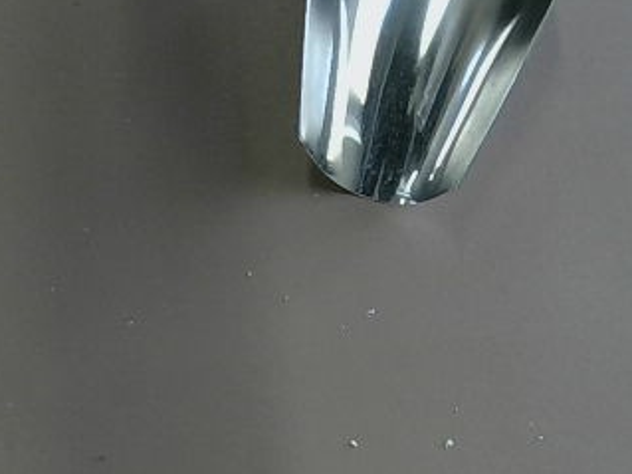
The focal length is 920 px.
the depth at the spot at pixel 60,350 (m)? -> 0.392m
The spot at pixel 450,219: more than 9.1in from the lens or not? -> Yes
